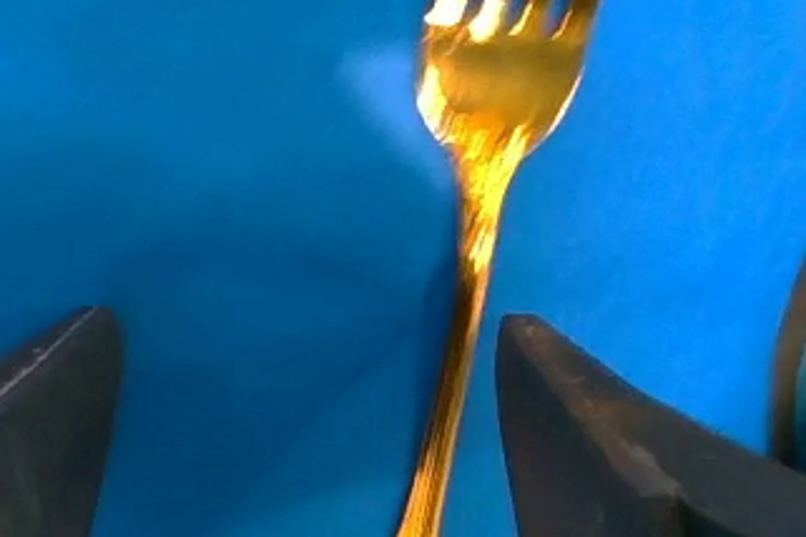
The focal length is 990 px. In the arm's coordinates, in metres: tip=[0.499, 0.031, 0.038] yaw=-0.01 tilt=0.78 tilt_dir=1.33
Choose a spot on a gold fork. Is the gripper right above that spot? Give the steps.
Gold fork: pixel (500, 69)
Going straight down, the gripper lands at: (300, 323)
Gap right in the picture ≈ 0.032 m
Gap up in the picture ≈ 0.039 m
Picture right, in the arm's axes = (cos(yaw), sin(yaw)) = (cos(-0.01), sin(-0.01)) = (1.000, -0.010)
Picture up, in the arm's axes = (-sin(yaw), cos(yaw)) = (0.010, 1.000)
Move = gap right × picture right + gap up × picture up = 0.032 × (1.000, -0.010) + 0.039 × (0.010, 1.000) = (0.032, 0.039) m
Goal = tip + move = (0.499, 0.031) + (0.032, 0.039) = (0.531, 0.070) m
Length of the move = √(0.032² + 0.039²) = 0.050 m
Lined up (within 0.02 m)? 0.050 ≥ 0.02, so no
